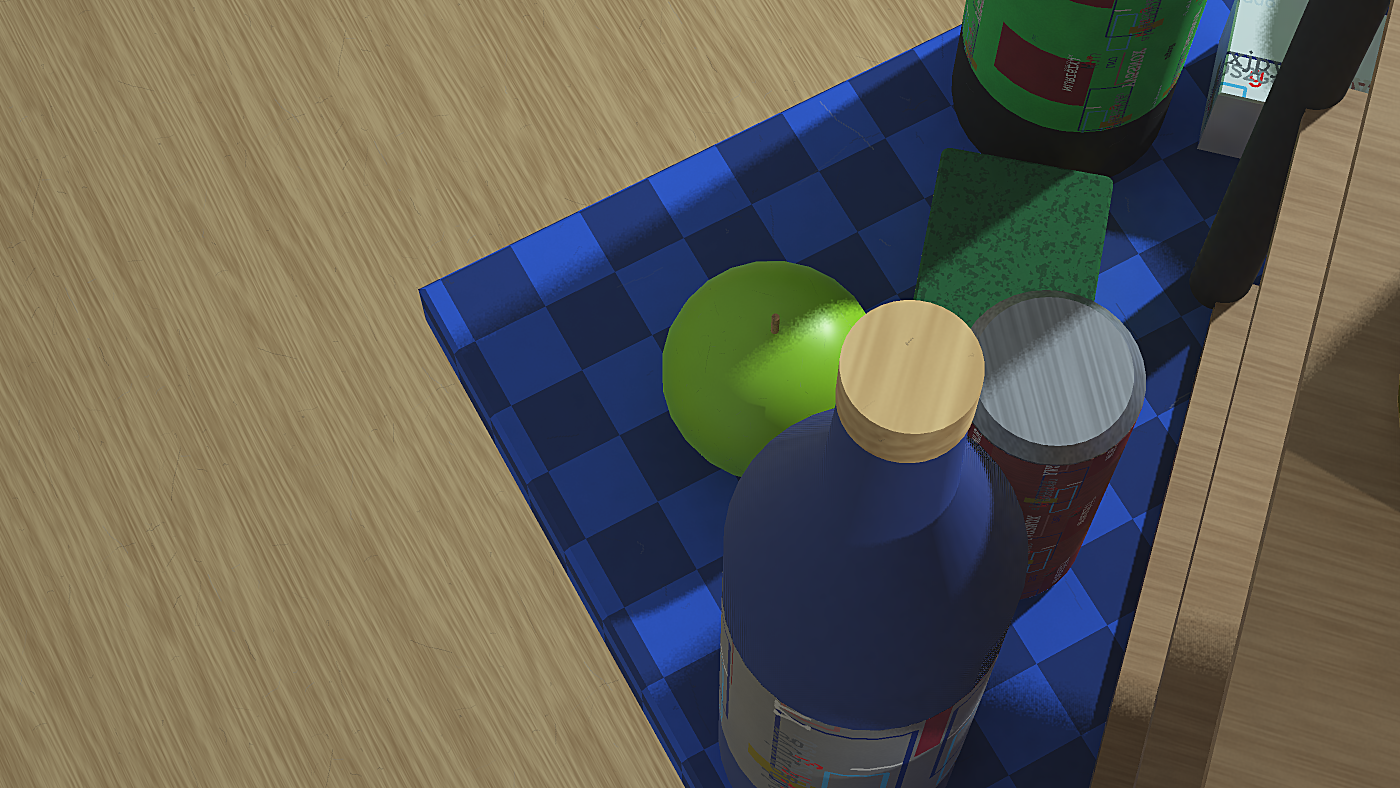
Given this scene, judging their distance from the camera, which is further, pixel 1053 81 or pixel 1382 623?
pixel 1053 81

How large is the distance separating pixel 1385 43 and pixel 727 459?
282mm

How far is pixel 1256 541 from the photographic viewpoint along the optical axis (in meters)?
0.67

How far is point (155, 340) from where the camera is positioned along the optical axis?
5.740ft

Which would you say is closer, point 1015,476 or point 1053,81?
point 1015,476

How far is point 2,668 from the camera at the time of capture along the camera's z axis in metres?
1.66

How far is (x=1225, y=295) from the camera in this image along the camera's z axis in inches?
32.97

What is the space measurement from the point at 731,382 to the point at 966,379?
0.865 ft

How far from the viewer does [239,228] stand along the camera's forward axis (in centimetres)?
178.2

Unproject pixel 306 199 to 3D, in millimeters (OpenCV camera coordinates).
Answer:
(-282, -140, 1791)

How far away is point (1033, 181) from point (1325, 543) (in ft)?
1.05

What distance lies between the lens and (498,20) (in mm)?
1847

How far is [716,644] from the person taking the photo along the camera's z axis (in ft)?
2.64

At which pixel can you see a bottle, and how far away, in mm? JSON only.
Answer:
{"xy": [869, 571], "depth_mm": 576}

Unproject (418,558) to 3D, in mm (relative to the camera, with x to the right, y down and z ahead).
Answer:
(-190, 111, 1689)

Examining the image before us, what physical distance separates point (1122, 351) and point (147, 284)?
3.888 feet

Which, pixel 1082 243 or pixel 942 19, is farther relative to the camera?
pixel 942 19

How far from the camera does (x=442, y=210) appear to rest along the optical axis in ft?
5.87
